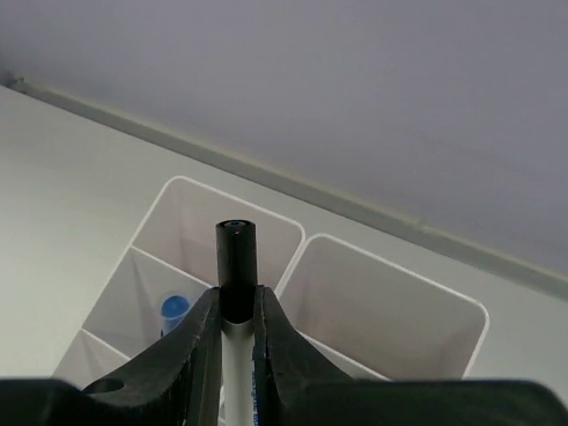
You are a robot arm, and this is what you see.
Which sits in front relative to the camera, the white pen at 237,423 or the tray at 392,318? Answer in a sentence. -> Comparing how far the white pen at 237,423 and the tray at 392,318 are from the camera, the nearer is the white pen.
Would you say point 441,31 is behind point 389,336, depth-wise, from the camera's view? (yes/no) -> yes
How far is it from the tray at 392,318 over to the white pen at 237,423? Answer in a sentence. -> The white pen at 237,423 lies at a distance from the tray at 392,318 of about 12.6 centimeters.
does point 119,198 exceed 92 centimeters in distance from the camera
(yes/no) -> no
